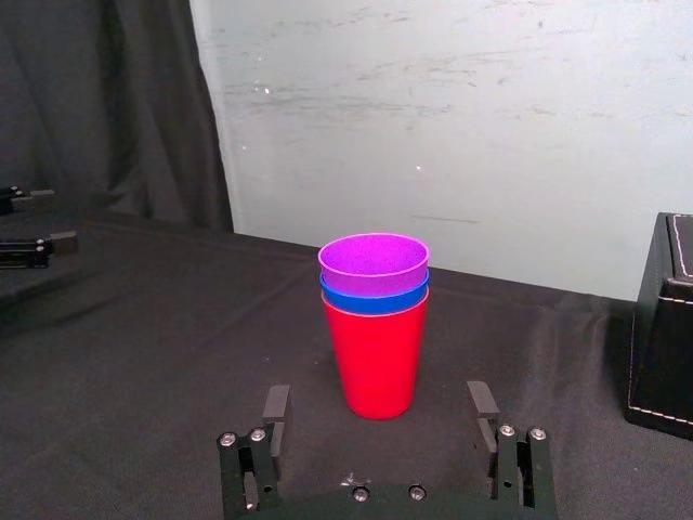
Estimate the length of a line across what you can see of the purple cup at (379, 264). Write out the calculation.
Physical span ~ 6.2 cm
Edges: (321, 264), (427, 264)
Span in the image = 427 - 321 = 106 px
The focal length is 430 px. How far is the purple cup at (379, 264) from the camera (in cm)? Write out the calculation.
Distance from the camera = focal length * physical span / span in the image = 430 * 6.2 / 106 = 25.2 cm
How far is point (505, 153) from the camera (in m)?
0.66
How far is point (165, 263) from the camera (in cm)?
52.3
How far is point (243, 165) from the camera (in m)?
0.94
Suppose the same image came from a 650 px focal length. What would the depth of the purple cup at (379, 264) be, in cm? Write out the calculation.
Distance from the camera = focal length * physical span / span in the image = 650 * 6.2 / 106 = 38.0 cm
